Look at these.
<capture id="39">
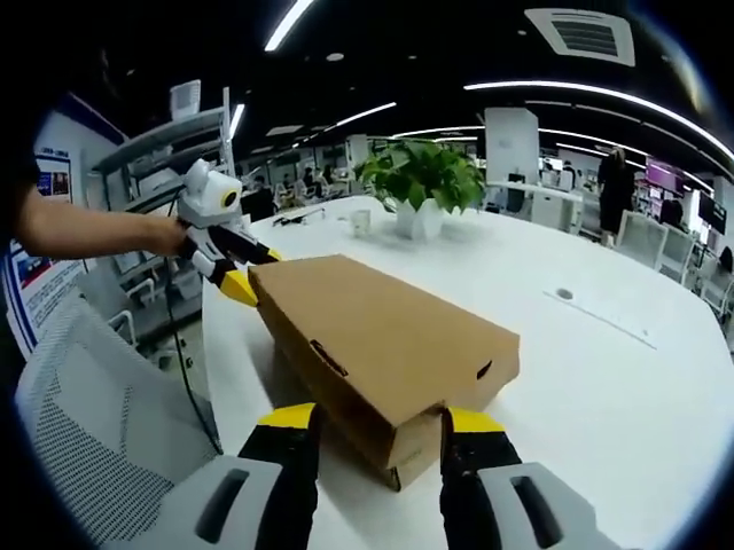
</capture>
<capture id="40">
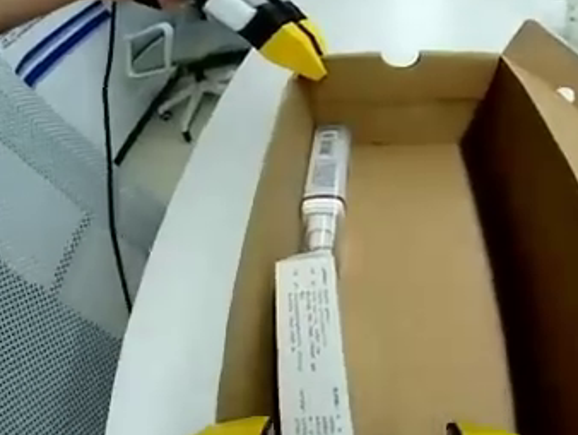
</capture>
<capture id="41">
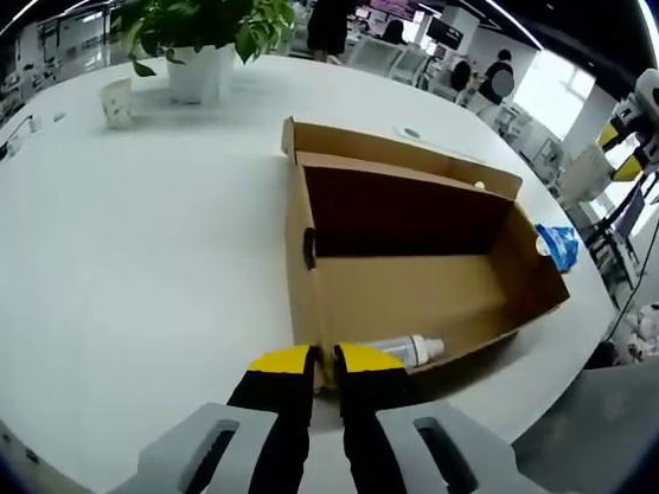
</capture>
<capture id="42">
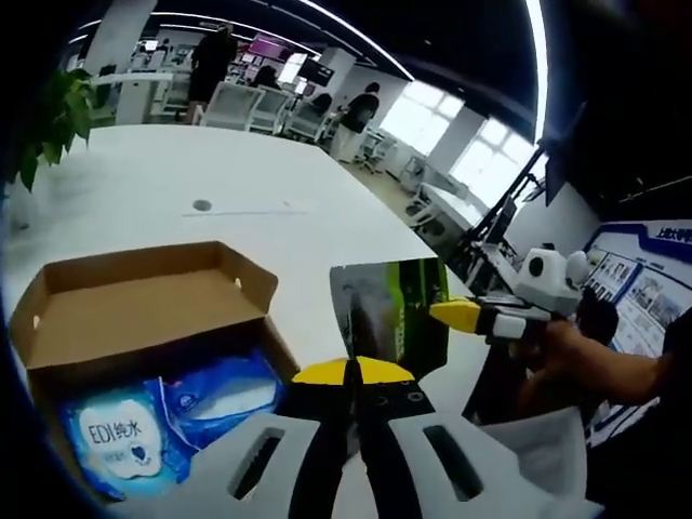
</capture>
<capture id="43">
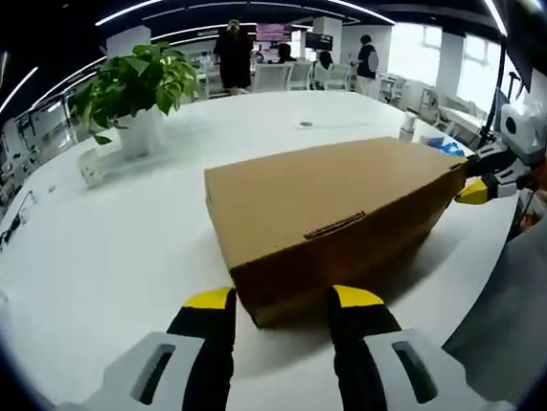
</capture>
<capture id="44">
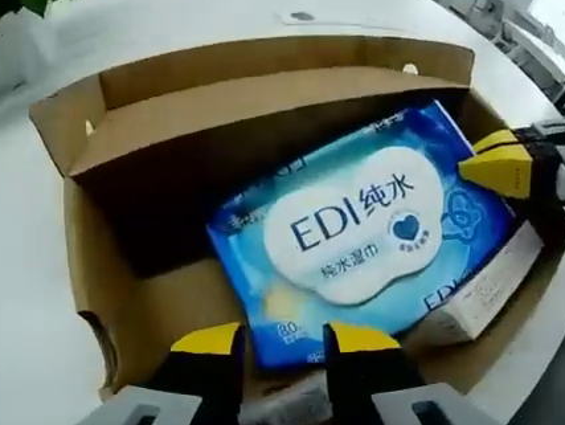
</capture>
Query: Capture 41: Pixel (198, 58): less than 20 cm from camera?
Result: no
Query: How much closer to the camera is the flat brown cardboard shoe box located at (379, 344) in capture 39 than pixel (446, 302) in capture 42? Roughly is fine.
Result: 6 cm
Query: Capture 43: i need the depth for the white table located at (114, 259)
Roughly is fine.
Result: 22 cm
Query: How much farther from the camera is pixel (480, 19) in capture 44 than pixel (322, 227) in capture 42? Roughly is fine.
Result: 236 cm
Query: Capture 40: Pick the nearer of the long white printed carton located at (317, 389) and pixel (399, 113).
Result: the long white printed carton located at (317, 389)
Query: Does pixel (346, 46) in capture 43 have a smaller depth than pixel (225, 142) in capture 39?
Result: no
